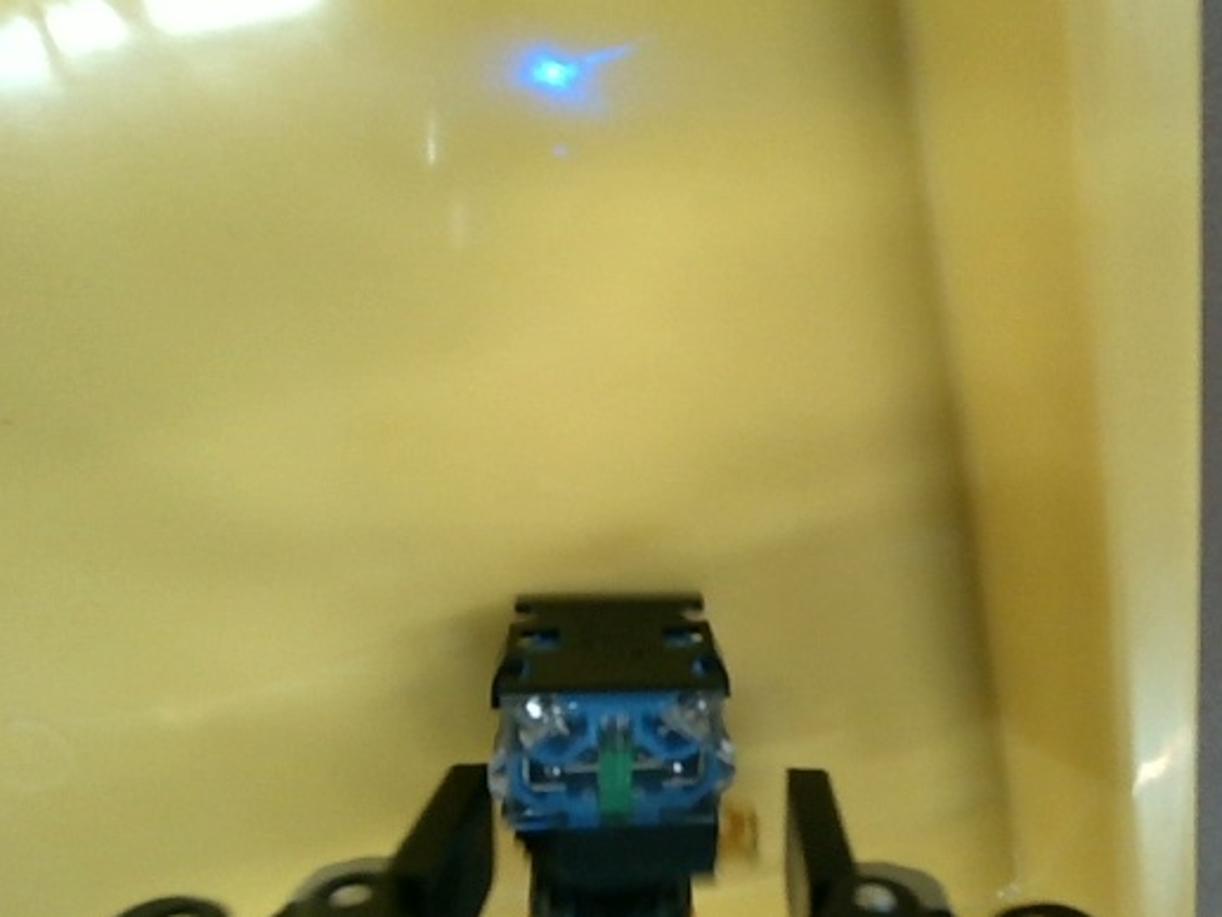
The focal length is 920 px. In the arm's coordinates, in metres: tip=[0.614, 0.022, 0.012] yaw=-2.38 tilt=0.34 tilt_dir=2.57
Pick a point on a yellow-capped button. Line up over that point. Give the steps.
Yellow-capped button: pixel (613, 740)
Where the gripper would land: (645, 816)
Error right in the image ~ -0.004 m
Error up in the image ~ 0.029 m
Image right, in the arm's axes = (cos(yaw), sin(yaw)) = (cos(-2.38), sin(-2.38)) = (-0.724, -0.690)
Image up, in the arm's axes = (-sin(yaw), cos(yaw)) = (0.690, -0.724)
Move = error right * image right + error up * image up = -0.004 * (-0.724, -0.690) + 0.029 * (0.690, -0.724) = (0.023, -0.018) m
Target = tip + move = (0.614, 0.022) + (0.023, -0.018) = (0.637, 0.004) m
Length of the move = sqrt(0.023**2 + (-0.018)**2) = 0.029 m
Lined up already (within 0.02 m)? 0.029 >= 0.02, so no
